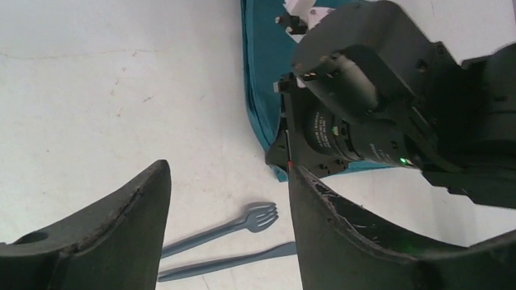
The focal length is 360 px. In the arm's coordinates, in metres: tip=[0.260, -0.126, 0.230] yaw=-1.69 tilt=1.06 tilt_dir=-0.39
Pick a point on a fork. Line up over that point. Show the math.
Fork: at (261, 216)
Where the gripper would land: (131, 174)
Gap right in the picture: about 0.147 m
Gap up in the picture: about -0.049 m
Picture right, in the arm's axes = (cos(yaw), sin(yaw)) = (cos(-1.69), sin(-1.69)) = (-0.119, -0.993)
Picture up, in the arm's axes = (-sin(yaw), cos(yaw)) = (0.993, -0.119)
Move = gap right * picture right + gap up * picture up = 0.147 * (-0.119, -0.993) + (-0.049) * (0.993, -0.119) = (-0.066, -0.140) m
Target = tip + move = (0.260, -0.126) + (-0.066, -0.140) = (0.194, -0.266) m
Length of the move = sqrt((-0.066)^2 + (-0.140)^2) = 0.155 m
Already lined up (within 0.02 m)? 0.155 >= 0.02, so no
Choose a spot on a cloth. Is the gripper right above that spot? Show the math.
Cloth: at (268, 45)
Where the gripper would land: (131, 174)
Gap right in the picture: about 0.160 m
Gap up in the picture: about 0.155 m
Picture right, in the arm's axes = (cos(yaw), sin(yaw)) = (cos(-1.69), sin(-1.69)) = (-0.119, -0.993)
Picture up, in the arm's axes = (-sin(yaw), cos(yaw)) = (0.993, -0.119)
Move = gap right * picture right + gap up * picture up = 0.160 * (-0.119, -0.993) + 0.155 * (0.993, -0.119) = (0.135, -0.177) m
Target = tip + move = (0.260, -0.126) + (0.135, -0.177) = (0.395, -0.303) m
Length of the move = sqrt(0.135^2 + (-0.177)^2) = 0.223 m
Lined up (within 0.02 m)? 0.223 >= 0.02, so no
